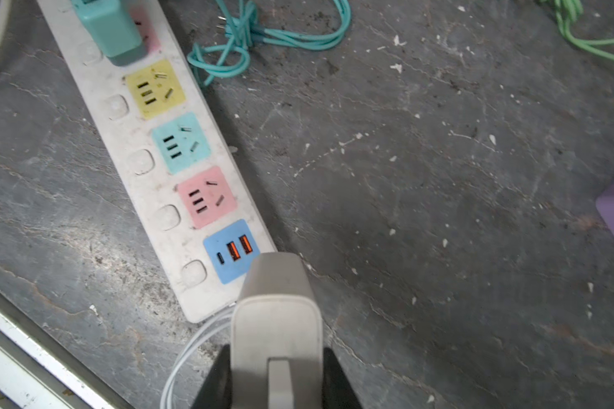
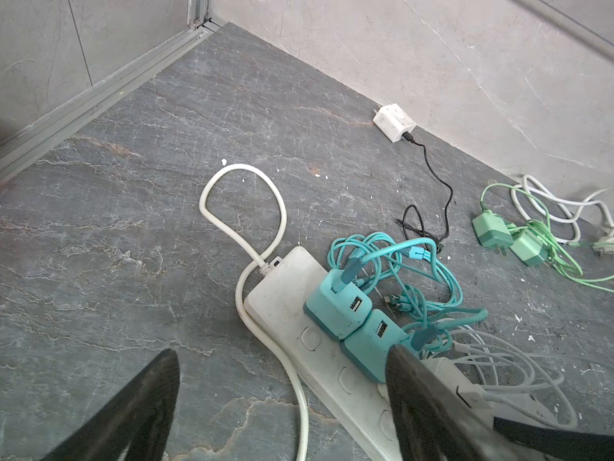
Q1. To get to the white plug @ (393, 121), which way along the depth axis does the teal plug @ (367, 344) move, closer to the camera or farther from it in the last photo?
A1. farther

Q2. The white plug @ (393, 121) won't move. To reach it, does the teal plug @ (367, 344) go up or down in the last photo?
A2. up

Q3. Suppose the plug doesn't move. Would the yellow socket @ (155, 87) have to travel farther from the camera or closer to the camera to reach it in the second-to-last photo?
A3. closer

